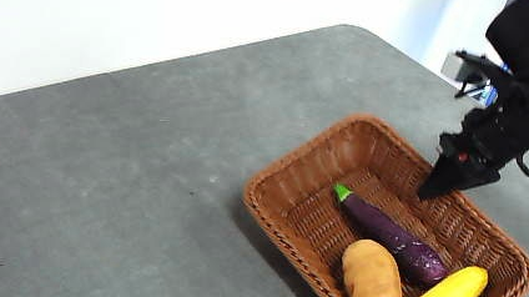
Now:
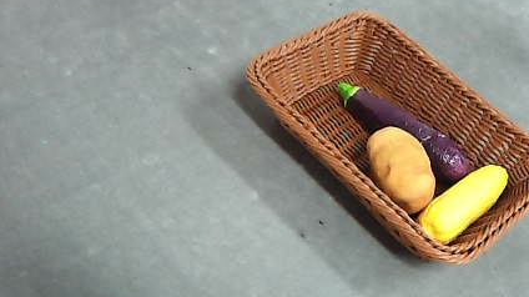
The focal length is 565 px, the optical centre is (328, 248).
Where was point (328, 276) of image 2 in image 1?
out of view
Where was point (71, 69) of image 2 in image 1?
[87, 191]
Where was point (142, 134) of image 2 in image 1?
[144, 247]
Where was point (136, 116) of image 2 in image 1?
[140, 232]
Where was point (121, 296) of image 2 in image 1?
out of view
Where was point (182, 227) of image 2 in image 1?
out of view
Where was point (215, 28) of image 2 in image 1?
[216, 160]
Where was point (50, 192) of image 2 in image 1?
[56, 296]
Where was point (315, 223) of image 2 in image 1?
out of view
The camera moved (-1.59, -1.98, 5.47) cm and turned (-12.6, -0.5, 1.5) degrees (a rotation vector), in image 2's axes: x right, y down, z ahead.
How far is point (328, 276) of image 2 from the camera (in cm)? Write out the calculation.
Match in image 1: out of view, so can't triangulate
Estimated depth ≈ 51.7 cm
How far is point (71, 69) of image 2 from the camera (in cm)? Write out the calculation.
Match in image 1: (87, 191)
Lens distortion: small
Corrected for the turn = (87, 191) rotated by (12.6, 0.5, -1.5) degrees = (79, 68)
Disparity in x = 79 − 71 = 8 px, too small to triangulate
Estimated depth ≈ 59.6 cm
